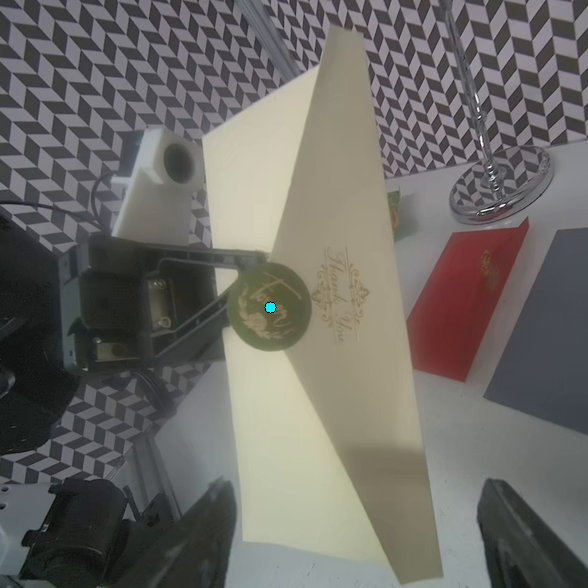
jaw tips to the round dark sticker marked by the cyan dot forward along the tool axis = 4.8 centimetres.
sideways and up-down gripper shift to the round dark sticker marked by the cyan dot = Left by 2.7 centimetres / up by 3.2 centimetres.
